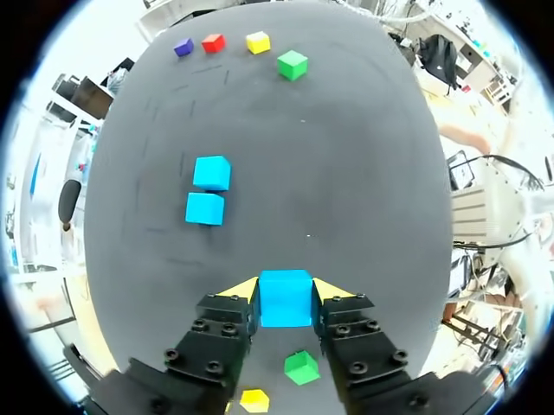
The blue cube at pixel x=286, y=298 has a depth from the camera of 9.4 cm.
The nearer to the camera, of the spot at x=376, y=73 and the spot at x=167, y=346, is the spot at x=167, y=346.
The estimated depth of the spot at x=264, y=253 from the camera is 18.8 cm.
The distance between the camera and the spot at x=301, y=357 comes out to 16.2 cm.
